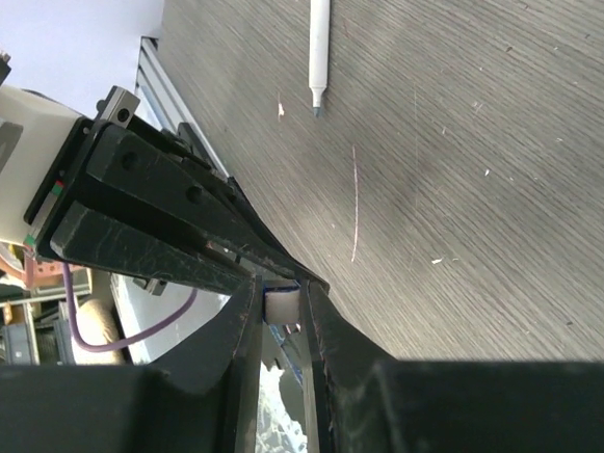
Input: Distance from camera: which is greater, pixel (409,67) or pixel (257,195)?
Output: Comparing how far pixel (409,67) and pixel (257,195) are from the camera, the farther is pixel (257,195).
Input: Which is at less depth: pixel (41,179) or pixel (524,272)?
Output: Between pixel (524,272) and pixel (41,179), the nearer to the camera turns out to be pixel (41,179).
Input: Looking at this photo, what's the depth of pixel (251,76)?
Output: Looking through the camera, pixel (251,76) is about 410 millimeters away.
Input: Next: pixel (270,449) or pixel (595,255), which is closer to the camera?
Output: Checking pixel (270,449) against pixel (595,255), the one with less depth is pixel (595,255).
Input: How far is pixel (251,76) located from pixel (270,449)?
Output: As the crow flies, pixel (251,76) to pixel (270,449) is 355 millimeters.
